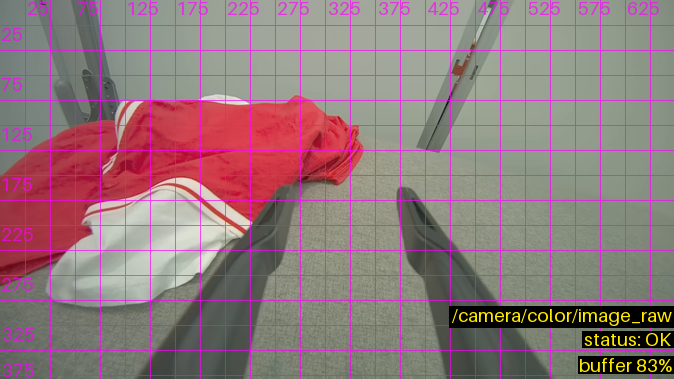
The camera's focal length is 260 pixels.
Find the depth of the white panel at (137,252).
About 17.2 cm
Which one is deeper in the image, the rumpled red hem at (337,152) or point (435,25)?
Point (435,25)
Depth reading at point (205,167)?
About 22.8 cm
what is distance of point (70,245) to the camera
About 19.0 cm
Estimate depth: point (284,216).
About 9.2 cm
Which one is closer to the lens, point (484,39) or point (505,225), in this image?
Point (505,225)
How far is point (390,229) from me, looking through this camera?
About 26.9 cm
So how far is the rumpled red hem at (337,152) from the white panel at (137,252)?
About 21.7 cm
